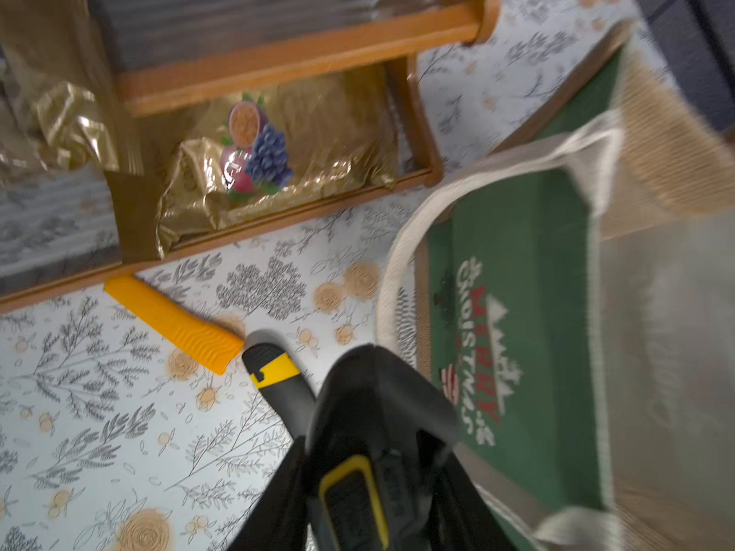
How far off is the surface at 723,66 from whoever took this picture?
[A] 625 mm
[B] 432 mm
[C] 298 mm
B

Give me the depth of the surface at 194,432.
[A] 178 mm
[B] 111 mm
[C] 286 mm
C

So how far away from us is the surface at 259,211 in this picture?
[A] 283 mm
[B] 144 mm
A

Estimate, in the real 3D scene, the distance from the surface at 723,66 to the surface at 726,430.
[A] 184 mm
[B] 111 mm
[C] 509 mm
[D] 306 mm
C

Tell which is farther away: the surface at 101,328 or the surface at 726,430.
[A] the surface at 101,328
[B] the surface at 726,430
A

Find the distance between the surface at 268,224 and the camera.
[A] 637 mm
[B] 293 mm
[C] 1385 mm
B

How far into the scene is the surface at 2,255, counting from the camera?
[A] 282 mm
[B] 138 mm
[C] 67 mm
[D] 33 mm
A

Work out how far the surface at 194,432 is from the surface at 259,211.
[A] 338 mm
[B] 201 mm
B

